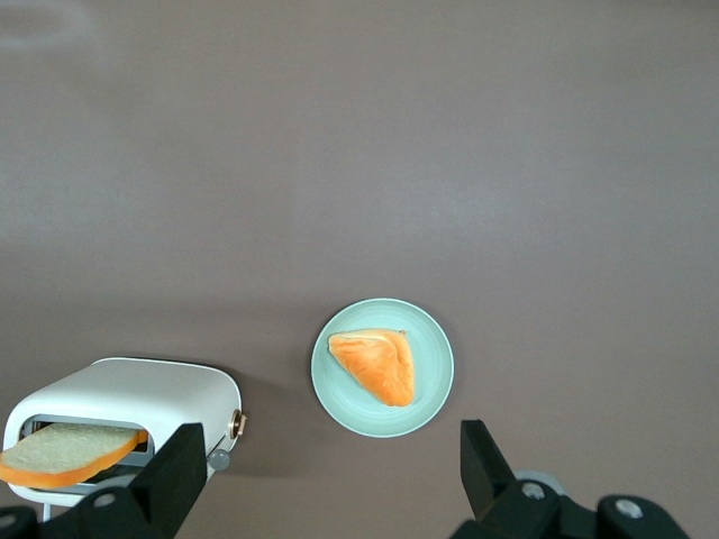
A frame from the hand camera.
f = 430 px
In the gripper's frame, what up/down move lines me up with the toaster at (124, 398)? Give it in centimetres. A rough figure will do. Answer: down by 13 centimetres
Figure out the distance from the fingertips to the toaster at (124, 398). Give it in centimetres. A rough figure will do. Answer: 44 centimetres
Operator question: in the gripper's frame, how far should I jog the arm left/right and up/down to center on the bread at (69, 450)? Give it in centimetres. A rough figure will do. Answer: left by 29 centimetres, down by 17 centimetres
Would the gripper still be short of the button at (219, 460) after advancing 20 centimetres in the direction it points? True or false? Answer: true
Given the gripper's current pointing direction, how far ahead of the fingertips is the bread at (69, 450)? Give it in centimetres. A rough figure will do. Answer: 26 centimetres
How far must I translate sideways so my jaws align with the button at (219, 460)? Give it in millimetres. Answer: left by 158 millimetres
